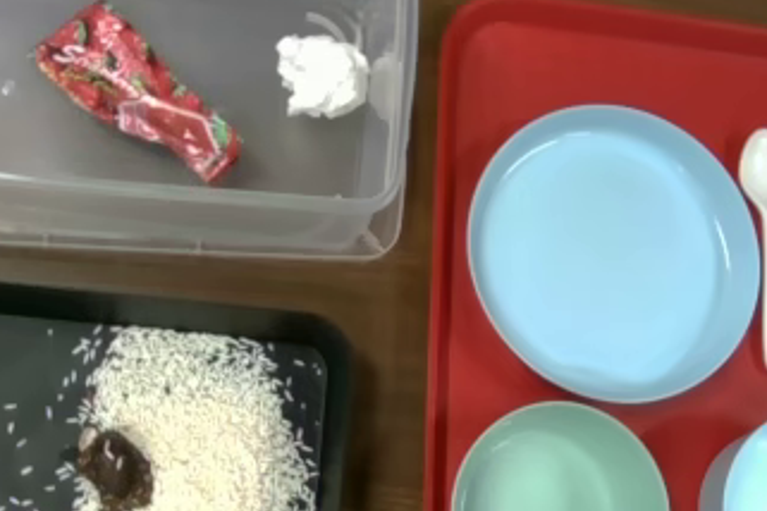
If the goal is to get the red snack wrapper farther from the photo's vertical midline, should I tap its right or left side?
Answer:
right
Starting from the middle of the photo, should the arm slide right or left to touch the red snack wrapper?
Answer:
left
